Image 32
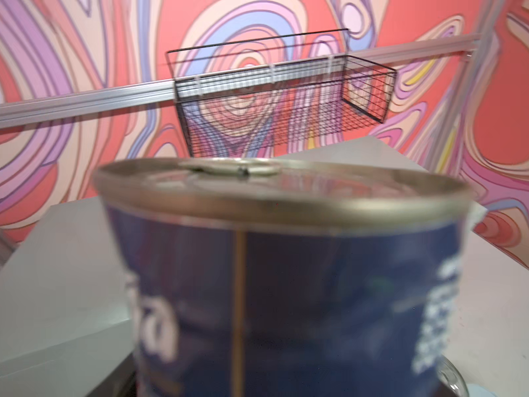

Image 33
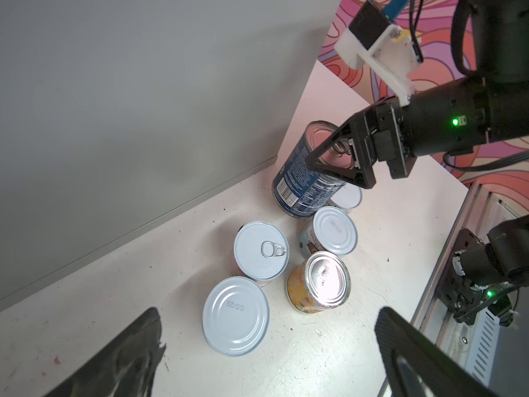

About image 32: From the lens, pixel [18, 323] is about 20.0cm away.
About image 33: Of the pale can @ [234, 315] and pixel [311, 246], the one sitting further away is pixel [311, 246].
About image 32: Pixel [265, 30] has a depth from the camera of 45.0cm.
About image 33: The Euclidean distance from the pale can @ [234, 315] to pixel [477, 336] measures 42.5cm.
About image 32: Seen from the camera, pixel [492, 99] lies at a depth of 57.8cm.
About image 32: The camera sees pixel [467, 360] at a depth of 42.9cm.
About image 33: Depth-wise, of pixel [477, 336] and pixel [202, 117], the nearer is pixel [202, 117].
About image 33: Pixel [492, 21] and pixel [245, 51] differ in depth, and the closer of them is pixel [492, 21].
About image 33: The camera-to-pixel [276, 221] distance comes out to 38.7cm.
